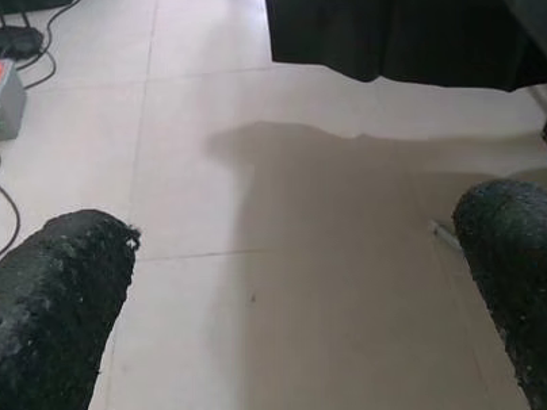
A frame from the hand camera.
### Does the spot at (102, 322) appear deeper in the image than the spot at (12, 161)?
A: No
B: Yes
A

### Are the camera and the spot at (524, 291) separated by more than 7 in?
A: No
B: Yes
A

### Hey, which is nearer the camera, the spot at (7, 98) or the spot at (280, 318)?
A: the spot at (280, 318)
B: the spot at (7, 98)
A

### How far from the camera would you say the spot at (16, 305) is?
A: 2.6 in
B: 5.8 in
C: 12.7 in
A

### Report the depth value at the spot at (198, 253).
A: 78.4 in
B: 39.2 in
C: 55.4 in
B

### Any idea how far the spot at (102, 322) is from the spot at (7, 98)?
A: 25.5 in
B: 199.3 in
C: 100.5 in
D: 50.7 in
D

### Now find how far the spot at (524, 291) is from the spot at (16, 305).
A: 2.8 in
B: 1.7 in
A

